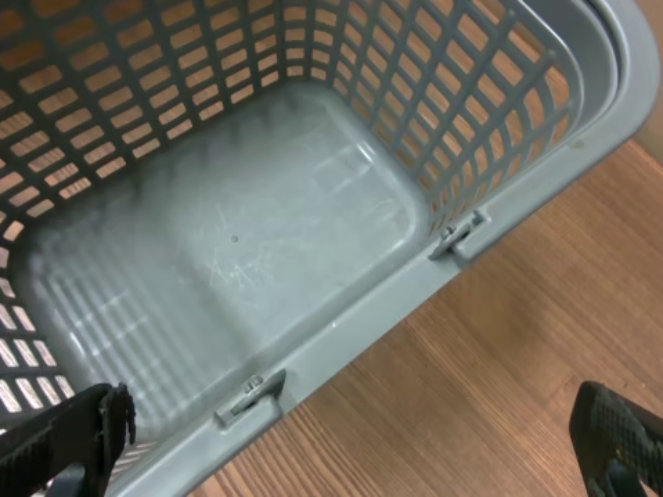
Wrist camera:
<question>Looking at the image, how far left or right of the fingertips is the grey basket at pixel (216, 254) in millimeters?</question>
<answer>Left: 124 mm.</answer>
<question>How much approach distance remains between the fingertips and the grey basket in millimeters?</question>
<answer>About 309 mm.</answer>
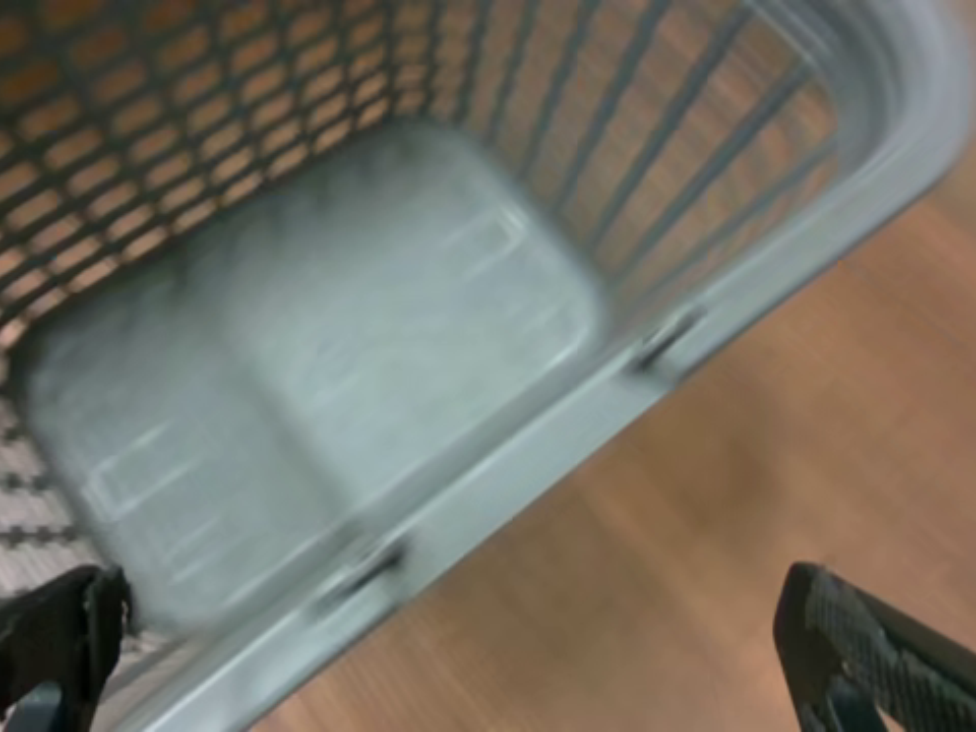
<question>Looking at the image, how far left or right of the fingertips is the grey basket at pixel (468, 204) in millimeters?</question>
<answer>Right: 15 mm.</answer>
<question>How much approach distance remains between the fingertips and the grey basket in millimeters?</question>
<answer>About 404 mm.</answer>
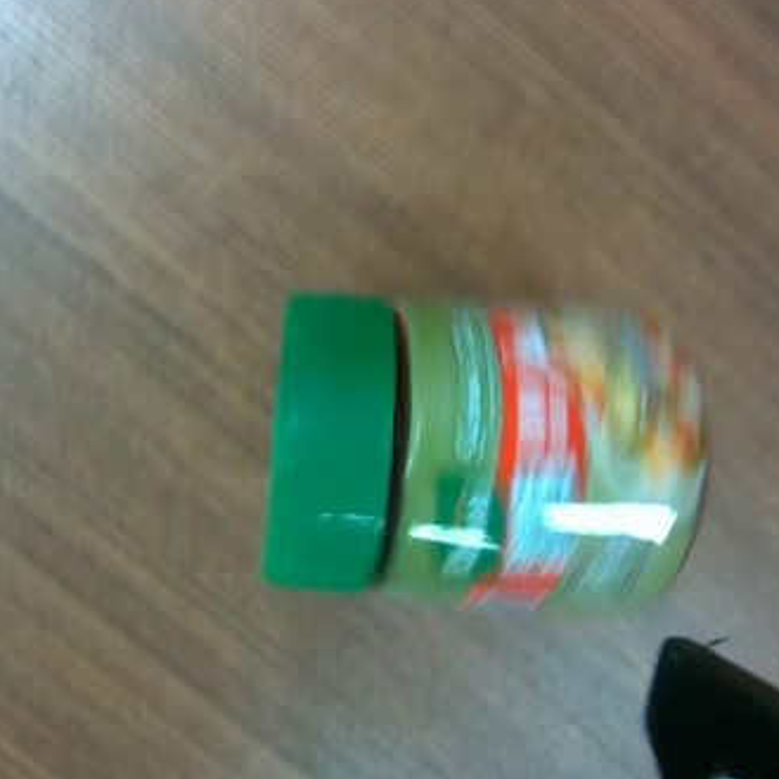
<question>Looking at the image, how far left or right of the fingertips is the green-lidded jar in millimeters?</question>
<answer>Right: 36 mm.</answer>
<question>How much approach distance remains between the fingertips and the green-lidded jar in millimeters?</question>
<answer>About 49 mm.</answer>
